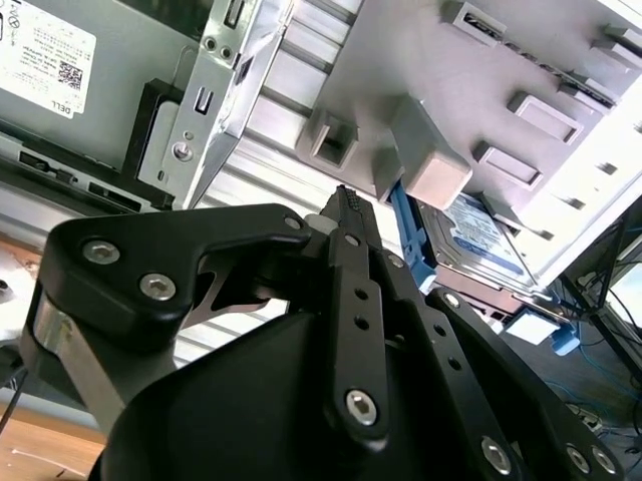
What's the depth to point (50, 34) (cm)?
17.0 centimetres

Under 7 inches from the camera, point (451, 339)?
yes

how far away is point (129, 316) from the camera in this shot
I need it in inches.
2.6 inches

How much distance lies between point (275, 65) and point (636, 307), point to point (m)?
1.501 metres

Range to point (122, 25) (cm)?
16.8 centimetres

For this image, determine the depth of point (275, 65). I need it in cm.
32.0 centimetres

